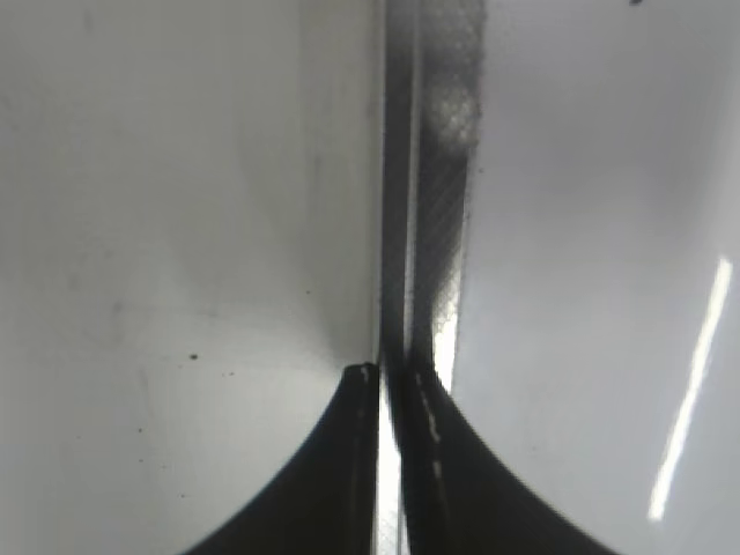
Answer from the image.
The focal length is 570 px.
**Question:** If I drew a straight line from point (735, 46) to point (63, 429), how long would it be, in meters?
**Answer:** 0.155

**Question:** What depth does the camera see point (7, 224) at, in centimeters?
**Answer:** 10.9

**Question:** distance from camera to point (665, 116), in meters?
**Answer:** 0.104

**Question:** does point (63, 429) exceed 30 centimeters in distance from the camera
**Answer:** No

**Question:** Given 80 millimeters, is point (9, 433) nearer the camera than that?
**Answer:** No

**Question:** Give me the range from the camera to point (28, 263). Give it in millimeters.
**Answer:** 113

